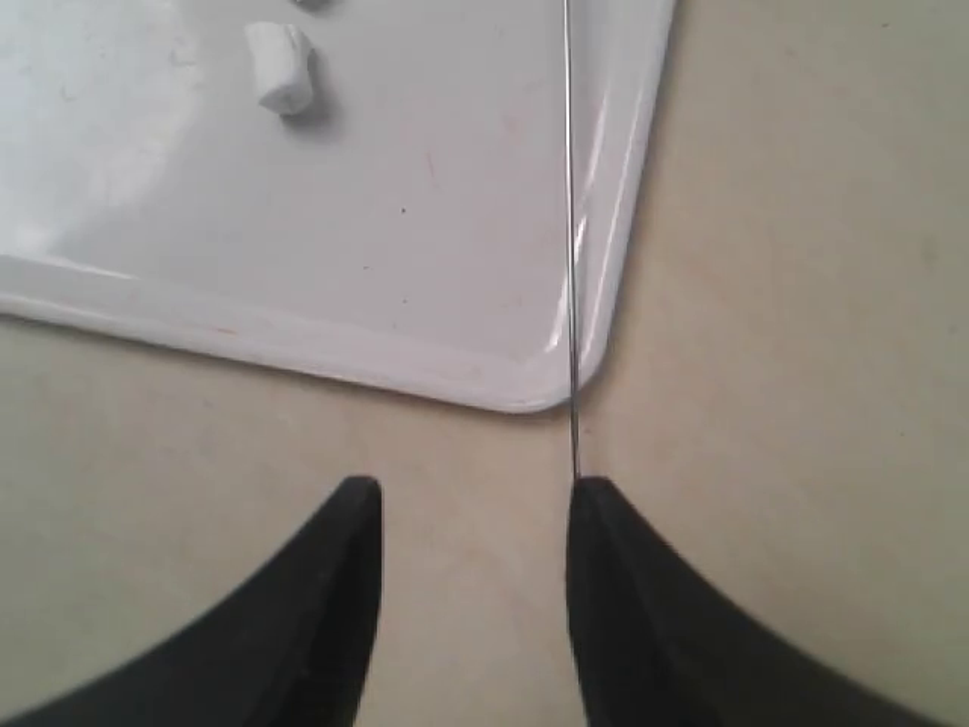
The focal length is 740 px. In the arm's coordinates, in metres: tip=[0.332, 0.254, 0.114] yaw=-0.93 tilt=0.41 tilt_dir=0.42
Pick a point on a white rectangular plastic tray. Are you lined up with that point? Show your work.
White rectangular plastic tray: at (371, 241)
Going straight down, the gripper lands at: (435, 441)
Gap right in the picture: about -0.023 m
Gap up in the picture: about 0.067 m
Picture right, in the arm's axes = (cos(yaw), sin(yaw)) = (cos(-0.93), sin(-0.93)) = (0.598, -0.802)
Picture up, in the arm's axes = (-sin(yaw), cos(yaw)) = (0.802, 0.598)
Move = gap right * picture right + gap up * picture up = -0.023 * (0.598, -0.802) + 0.067 * (0.802, 0.598) = (0.040, 0.059) m
New position = tip + move = (0.332, 0.254) + (0.040, 0.059) = (0.372, 0.313) m
Distance to move = sqrt(0.040^2 + 0.059^2) = 0.071 m
Lined up (within 0.02 m)? 0.071 >= 0.02, so no
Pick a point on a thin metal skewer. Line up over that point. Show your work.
Thin metal skewer: at (573, 427)
Going straight down, the gripper lands at: (435, 441)
Gap right in the picture: about 0.048 m
Gap up in the picture: about 0.006 m
Picture right, in the arm's axes = (cos(yaw), sin(yaw)) = (cos(-0.93), sin(-0.93)) = (0.598, -0.802)
Picture up, in the arm's axes = (-sin(yaw), cos(yaw)) = (0.802, 0.598)
Move = gap right * picture right + gap up * picture up = 0.048 * (0.598, -0.802) + 0.006 * (0.802, 0.598) = (0.034, -0.035) m
New position = tip + move = (0.332, 0.254) + (0.034, -0.035) = (0.366, 0.219) m
Distance to move = sqrt(0.034^2 + (-0.035)^2) = 0.049 m
Already lined up (within 0.02 m)? 0.049 >= 0.02, so no
